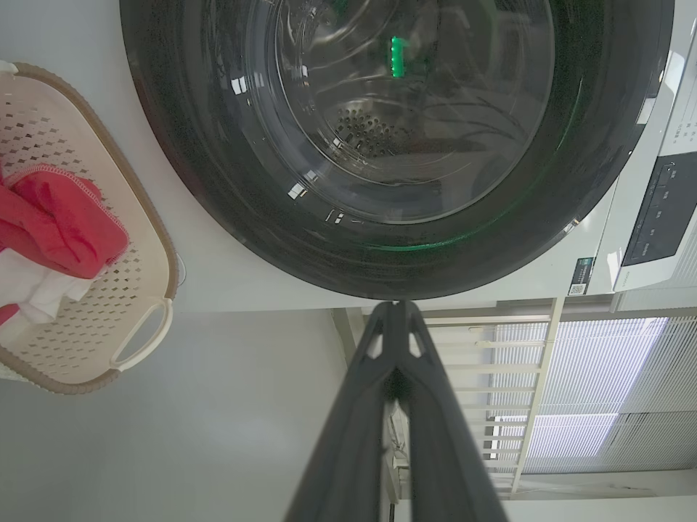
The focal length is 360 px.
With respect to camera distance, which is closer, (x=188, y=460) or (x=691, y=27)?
(x=691, y=27)

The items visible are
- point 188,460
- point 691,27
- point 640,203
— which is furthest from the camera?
point 188,460

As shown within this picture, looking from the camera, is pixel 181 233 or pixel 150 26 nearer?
pixel 150 26

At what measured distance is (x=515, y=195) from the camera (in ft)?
1.14

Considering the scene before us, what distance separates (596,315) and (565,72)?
4.551 ft

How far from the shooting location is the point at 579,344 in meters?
1.43

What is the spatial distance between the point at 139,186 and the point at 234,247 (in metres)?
0.13

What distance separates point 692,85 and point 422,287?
33.8cm

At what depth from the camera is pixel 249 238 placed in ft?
1.35

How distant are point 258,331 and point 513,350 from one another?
45.89 inches

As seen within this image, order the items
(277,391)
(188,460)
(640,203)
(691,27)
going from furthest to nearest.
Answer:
1. (277,391)
2. (188,460)
3. (640,203)
4. (691,27)

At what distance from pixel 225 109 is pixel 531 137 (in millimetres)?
298

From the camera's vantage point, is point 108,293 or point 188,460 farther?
point 188,460

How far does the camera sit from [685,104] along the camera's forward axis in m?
0.29

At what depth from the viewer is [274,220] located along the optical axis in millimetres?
400

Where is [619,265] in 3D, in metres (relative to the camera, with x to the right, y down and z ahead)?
(0.351, 0.007, 0.415)

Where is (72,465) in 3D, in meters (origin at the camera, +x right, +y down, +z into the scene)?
(-0.346, 0.257, 0.479)

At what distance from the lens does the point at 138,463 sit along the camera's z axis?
1.901ft

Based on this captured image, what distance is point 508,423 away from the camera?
173.6 centimetres

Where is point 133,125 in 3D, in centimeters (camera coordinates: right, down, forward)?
(-23.0, -14.7, 40.3)

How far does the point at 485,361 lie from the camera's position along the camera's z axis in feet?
5.35

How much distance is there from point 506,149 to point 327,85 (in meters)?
0.20

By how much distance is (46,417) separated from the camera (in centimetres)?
45.5
